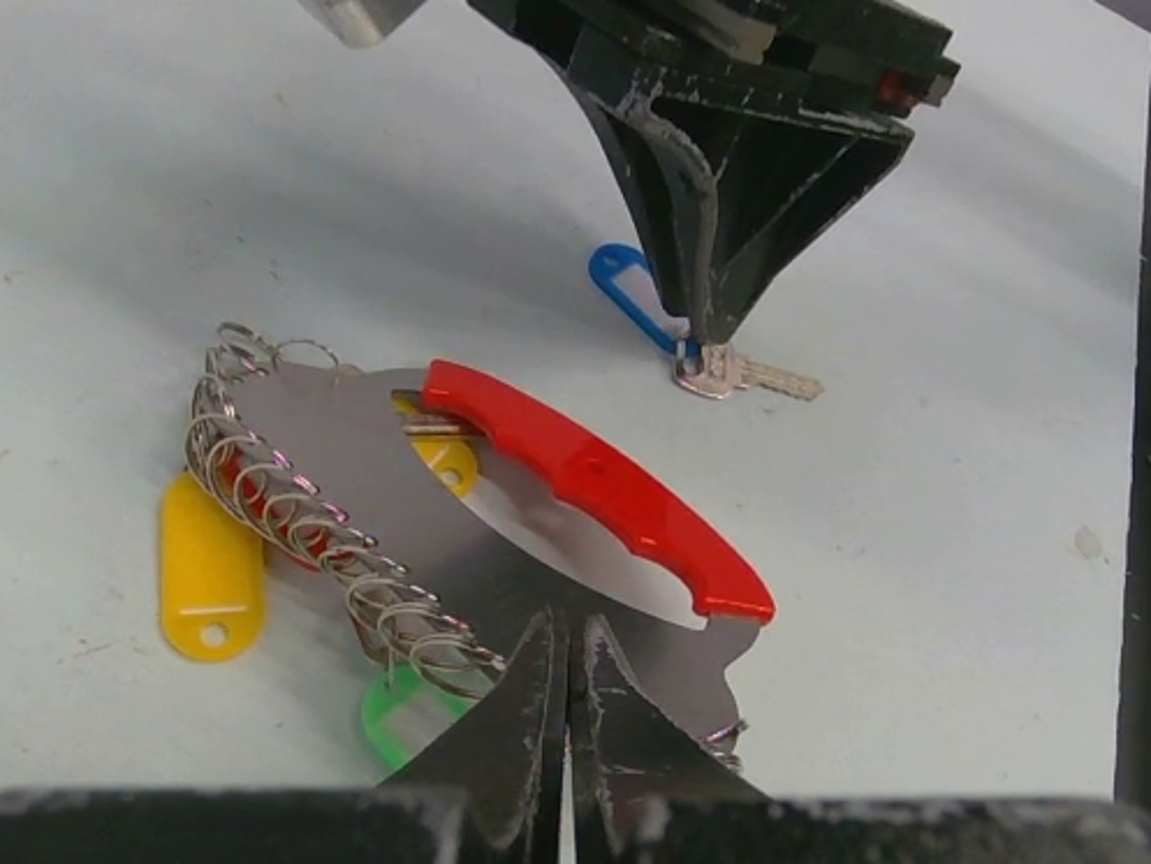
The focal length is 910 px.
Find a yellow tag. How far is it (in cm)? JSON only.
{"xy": [211, 612], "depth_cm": 20.7}
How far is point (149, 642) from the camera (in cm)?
20.3
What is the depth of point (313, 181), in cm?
28.5
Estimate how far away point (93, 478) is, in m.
0.22
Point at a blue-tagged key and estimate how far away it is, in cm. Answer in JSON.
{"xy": [619, 269], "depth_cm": 30.3}
